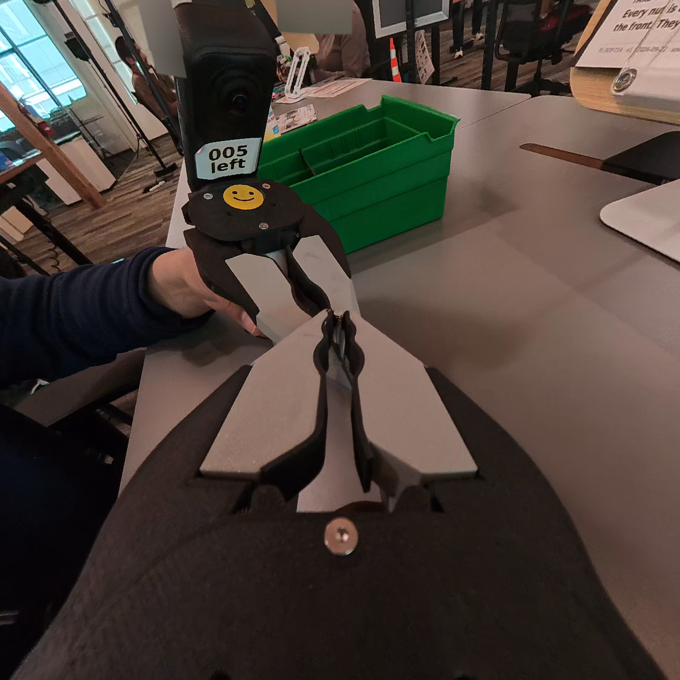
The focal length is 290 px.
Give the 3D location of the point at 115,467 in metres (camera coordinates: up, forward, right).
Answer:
(-0.167, 0.374, -0.294)

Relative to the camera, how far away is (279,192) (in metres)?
0.20

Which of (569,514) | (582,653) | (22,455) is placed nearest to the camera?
(582,653)

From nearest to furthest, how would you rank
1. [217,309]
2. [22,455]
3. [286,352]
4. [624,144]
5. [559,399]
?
[286,352] → [559,399] → [217,309] → [22,455] → [624,144]

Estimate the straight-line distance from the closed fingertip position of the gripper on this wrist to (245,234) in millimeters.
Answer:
78

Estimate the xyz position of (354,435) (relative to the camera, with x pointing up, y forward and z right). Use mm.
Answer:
(-26, 77, 4)

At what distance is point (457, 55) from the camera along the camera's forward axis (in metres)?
4.10

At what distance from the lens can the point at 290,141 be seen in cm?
42.3

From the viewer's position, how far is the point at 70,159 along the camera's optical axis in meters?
4.05

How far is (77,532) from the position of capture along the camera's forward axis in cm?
27.5

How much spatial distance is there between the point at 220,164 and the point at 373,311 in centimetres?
17.3

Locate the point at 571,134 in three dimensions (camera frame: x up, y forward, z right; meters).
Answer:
(0.297, 0.411, 0.334)

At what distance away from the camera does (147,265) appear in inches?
11.52

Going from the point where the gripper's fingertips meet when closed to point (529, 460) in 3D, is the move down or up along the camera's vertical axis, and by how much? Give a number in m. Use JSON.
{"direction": "down", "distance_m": 0.042}

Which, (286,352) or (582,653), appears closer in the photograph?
(582,653)

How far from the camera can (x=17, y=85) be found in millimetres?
4210

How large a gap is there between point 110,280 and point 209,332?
4.37 inches

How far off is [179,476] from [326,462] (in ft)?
0.50

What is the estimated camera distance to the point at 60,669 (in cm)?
3.8

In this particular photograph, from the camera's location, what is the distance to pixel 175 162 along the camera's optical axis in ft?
14.83

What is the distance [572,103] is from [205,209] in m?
0.64

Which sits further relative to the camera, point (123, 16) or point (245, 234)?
point (123, 16)

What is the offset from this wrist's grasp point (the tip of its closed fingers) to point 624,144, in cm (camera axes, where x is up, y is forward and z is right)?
(23.1, 20.6, 35.9)

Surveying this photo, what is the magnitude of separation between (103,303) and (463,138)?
596 millimetres

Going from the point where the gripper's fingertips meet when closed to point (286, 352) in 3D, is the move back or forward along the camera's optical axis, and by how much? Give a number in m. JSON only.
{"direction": "back", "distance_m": 0.051}

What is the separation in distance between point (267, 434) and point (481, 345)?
20.6 cm

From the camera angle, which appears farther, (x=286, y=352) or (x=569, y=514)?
(x=569, y=514)
